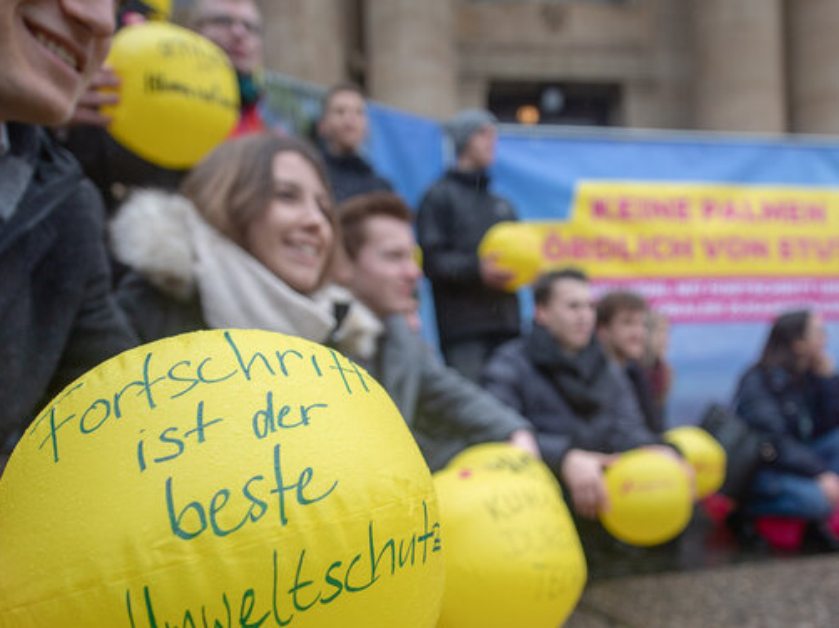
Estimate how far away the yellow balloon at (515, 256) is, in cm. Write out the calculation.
Opposite edges: (511, 221), (511, 291)
Actual size ≈ 32.6 cm
Size in pixels = 291 - 221 = 70 px
Focal length ≈ 810 px
Depth = focal length × actual size / size in pixels = 810 × 32.6 / 70 = 377.2 cm
